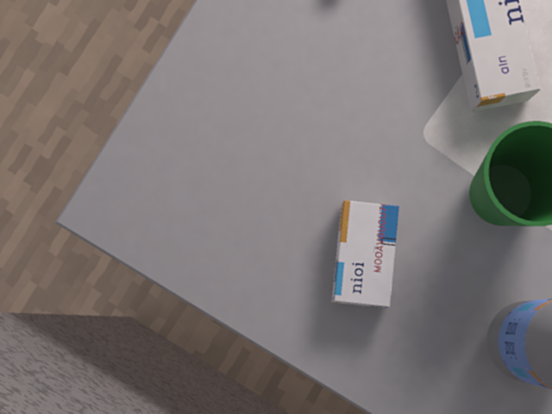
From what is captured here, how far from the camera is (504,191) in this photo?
2.475 ft

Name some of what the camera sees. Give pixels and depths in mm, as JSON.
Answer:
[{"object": "box", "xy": [365, 254], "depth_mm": 722}]

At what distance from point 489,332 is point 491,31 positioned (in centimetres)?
22.2

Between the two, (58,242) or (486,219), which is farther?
(58,242)

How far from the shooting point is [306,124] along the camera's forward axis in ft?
2.51

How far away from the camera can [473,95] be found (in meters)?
0.74

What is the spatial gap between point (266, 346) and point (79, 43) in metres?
0.94

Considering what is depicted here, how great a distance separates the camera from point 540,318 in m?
0.61

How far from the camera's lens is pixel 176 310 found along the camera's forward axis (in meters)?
1.51

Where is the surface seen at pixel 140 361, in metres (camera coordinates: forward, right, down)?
(1.028, -0.140, 0.160)

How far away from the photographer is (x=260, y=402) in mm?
1399

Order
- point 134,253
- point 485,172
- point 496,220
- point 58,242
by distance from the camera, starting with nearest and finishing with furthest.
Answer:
point 485,172 < point 496,220 < point 134,253 < point 58,242

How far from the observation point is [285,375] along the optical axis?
59.02 inches

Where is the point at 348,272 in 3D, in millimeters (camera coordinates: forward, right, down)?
(720, 52, 48)

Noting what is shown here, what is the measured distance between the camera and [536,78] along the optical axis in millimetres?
728

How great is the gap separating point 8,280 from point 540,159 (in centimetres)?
101.1

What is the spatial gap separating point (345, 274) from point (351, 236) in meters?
0.03

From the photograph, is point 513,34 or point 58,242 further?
point 58,242
